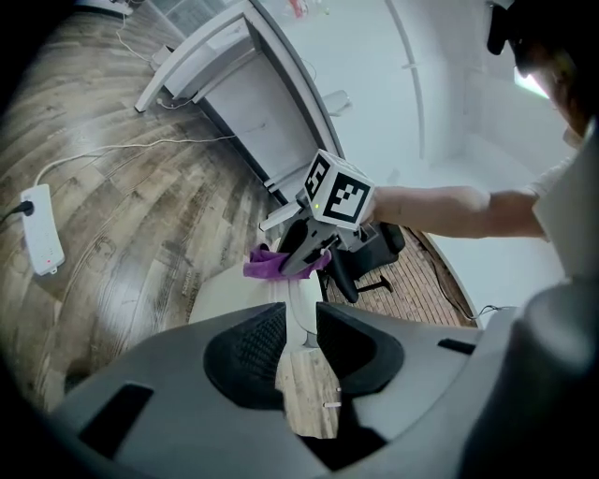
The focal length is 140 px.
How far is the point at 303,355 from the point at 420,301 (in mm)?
1189

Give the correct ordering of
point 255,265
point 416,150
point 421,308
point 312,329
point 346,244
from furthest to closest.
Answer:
point 416,150 → point 421,308 → point 312,329 → point 255,265 → point 346,244

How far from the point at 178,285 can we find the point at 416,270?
1861 mm

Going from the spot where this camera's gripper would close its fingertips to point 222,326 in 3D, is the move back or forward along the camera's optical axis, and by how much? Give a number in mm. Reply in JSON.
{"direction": "back", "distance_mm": 51}

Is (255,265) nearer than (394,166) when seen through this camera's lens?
Yes

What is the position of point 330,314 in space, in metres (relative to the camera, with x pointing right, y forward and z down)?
(0.020, 0.083, 0.052)

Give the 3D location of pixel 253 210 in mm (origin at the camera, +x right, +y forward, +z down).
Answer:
(-375, 1094, -193)

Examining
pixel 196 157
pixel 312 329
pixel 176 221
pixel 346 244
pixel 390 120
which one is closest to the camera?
pixel 346 244

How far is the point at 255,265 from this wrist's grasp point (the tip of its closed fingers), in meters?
0.145

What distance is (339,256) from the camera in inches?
40.41

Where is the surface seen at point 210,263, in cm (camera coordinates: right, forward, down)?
(-38.7, 54.6, 12.6)

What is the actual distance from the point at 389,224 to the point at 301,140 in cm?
122.1

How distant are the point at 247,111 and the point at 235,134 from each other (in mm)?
243

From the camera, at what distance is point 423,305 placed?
40.48 inches

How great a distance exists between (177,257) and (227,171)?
0.795 m

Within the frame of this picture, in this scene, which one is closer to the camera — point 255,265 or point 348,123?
point 255,265

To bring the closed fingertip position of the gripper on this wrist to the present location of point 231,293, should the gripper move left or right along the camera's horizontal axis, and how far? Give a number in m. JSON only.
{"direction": "left", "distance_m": 0.185}

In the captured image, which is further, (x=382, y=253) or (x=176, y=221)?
(x=382, y=253)

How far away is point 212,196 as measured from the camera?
0.723 meters

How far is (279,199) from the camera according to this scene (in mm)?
1762

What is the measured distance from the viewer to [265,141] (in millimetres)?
1240

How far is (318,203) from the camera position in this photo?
0.156 meters

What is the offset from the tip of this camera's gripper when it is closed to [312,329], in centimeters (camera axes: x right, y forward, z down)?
(1.6, 14.5, 14.0)

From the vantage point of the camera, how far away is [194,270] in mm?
461

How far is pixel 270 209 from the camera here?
1.439m

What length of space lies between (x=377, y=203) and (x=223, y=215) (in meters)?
0.782

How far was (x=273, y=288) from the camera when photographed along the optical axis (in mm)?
262
